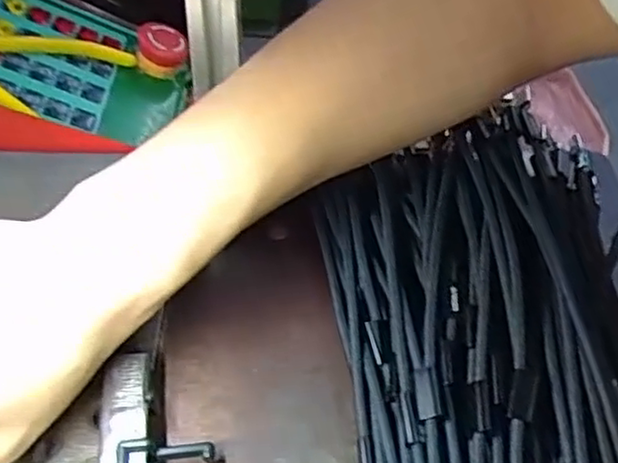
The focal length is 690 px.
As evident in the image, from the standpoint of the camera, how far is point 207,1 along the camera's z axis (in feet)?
0.912

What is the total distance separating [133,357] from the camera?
261mm

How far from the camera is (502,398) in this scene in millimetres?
240

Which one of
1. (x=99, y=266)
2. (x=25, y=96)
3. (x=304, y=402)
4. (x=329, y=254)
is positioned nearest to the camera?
(x=99, y=266)

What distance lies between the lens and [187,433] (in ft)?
0.862

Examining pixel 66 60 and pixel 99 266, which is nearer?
pixel 99 266

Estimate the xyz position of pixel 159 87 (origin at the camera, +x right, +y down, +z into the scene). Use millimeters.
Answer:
(-113, -108, 520)

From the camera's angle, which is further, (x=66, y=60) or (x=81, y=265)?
(x=66, y=60)

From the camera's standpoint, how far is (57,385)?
226 mm

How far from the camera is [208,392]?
0.273 meters

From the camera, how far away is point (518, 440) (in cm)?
23.0

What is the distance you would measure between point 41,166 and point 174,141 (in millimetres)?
144

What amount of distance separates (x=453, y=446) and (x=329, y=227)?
0.116m

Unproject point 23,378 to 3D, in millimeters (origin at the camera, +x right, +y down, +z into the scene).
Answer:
(-91, 47, 221)

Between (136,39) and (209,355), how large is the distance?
0.308m

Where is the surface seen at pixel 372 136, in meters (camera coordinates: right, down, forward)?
(0.025, -0.038, 0.274)

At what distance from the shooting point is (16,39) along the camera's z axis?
46.7cm

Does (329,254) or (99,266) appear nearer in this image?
(99,266)

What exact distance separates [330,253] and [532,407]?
10.9cm

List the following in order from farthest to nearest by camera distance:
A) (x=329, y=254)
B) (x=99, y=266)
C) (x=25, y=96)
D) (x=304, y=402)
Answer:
(x=25, y=96) → (x=329, y=254) → (x=304, y=402) → (x=99, y=266)

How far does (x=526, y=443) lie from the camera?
0.752 feet

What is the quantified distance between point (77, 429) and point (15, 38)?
312mm

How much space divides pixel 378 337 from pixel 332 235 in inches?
2.25
